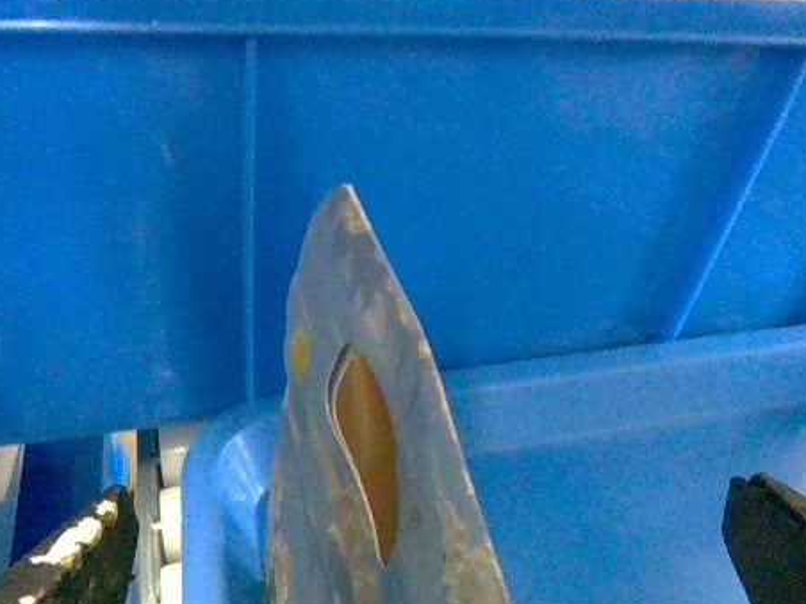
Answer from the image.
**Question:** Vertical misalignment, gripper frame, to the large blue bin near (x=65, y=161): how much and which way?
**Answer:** Up by 1.5 centimetres.

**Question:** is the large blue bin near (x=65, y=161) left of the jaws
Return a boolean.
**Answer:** True

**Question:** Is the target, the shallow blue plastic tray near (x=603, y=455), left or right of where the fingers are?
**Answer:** Right.

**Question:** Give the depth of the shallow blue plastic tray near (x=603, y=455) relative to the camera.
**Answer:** About 30.6 centimetres.

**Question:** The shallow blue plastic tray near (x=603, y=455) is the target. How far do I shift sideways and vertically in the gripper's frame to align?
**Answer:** Right by 8.8 centimetres / down by 12.6 centimetres.

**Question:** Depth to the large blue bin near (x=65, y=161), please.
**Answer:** About 19.4 centimetres.

